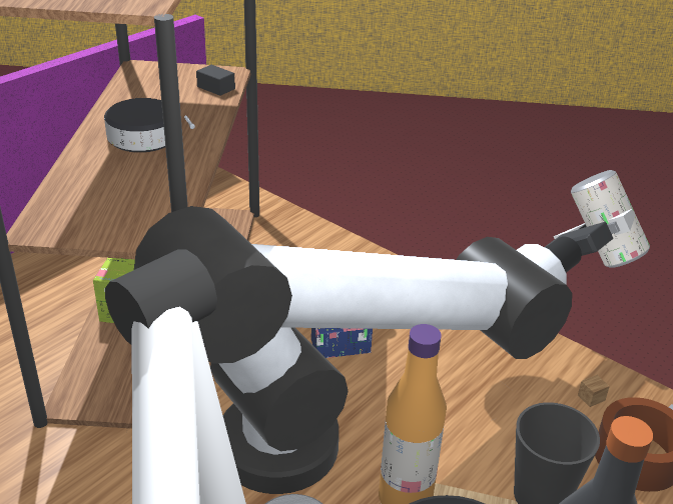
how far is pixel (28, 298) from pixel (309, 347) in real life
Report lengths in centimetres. Just about 49.3 cm.
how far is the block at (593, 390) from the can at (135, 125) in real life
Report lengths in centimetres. Just about 63.7 cm.
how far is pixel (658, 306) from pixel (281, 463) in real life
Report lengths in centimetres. Just about 204.9 cm.
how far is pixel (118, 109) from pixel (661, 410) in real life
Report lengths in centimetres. Just about 73.7 cm.
